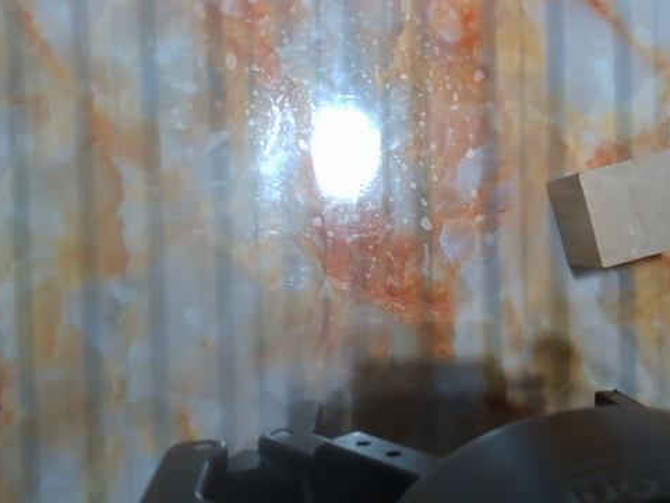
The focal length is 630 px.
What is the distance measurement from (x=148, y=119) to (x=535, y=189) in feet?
0.872

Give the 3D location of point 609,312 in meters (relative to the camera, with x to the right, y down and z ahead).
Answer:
(0.186, 0.041, 0.426)

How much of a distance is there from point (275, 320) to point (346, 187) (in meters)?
0.102

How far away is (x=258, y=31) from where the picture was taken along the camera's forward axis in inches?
16.84

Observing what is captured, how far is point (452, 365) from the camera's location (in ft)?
1.405

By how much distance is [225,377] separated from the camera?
0.431m

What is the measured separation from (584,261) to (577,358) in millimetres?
74

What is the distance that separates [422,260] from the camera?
428 mm

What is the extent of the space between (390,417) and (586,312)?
0.151 metres

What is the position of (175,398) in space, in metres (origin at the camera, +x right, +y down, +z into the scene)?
(-0.109, 0.100, 0.432)

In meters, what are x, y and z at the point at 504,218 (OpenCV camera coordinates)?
(0.115, -0.022, 0.426)

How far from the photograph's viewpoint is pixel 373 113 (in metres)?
0.427

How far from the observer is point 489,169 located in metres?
0.426

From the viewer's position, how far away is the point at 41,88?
0.431m

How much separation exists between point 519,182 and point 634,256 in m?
0.092

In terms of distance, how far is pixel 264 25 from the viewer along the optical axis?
0.427 meters

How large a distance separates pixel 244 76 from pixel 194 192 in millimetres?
85

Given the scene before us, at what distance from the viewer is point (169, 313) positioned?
43.2cm
